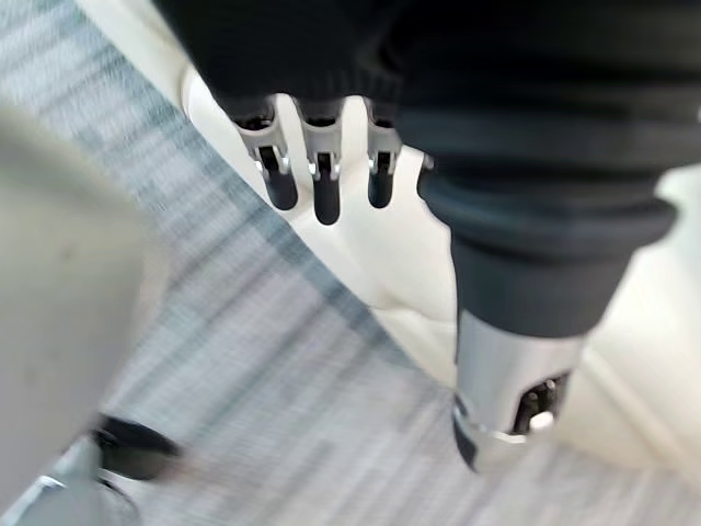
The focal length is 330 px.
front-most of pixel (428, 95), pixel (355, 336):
pixel (428, 95)
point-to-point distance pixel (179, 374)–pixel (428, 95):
24in
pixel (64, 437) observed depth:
7in
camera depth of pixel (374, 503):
27in
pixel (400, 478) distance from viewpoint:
28in
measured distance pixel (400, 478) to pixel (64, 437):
27in
